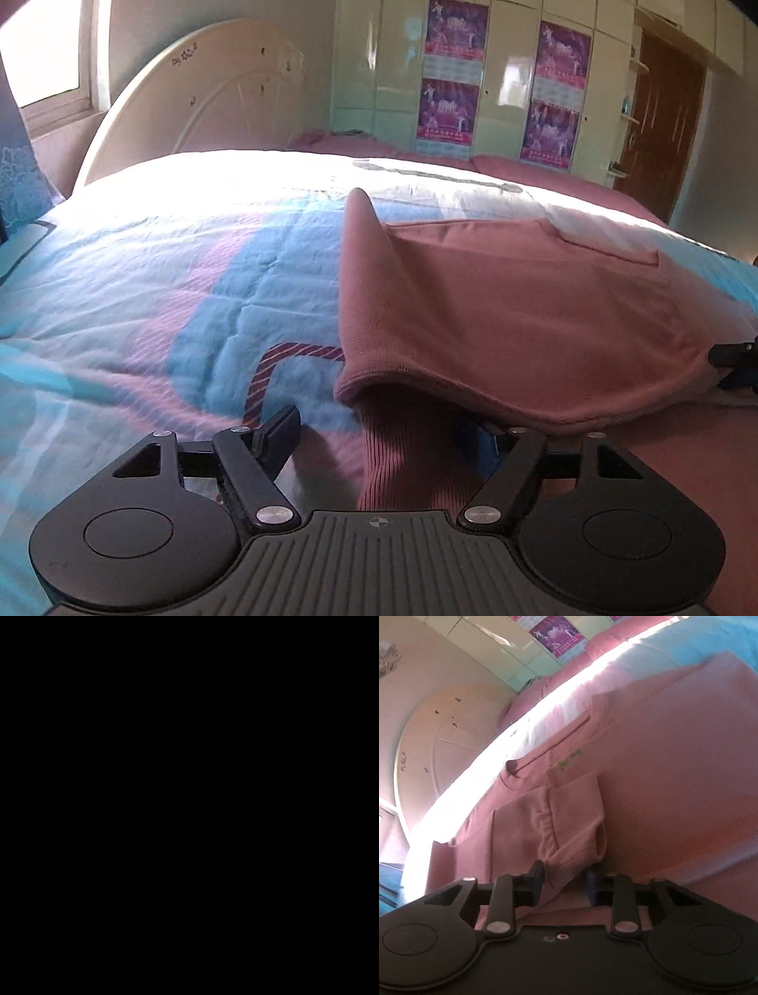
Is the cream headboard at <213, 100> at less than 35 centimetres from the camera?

No.

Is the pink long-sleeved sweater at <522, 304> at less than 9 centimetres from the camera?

No.

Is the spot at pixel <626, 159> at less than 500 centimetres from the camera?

Yes.

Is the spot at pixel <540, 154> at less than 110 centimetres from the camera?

No.

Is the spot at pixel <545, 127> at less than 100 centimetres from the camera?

No.

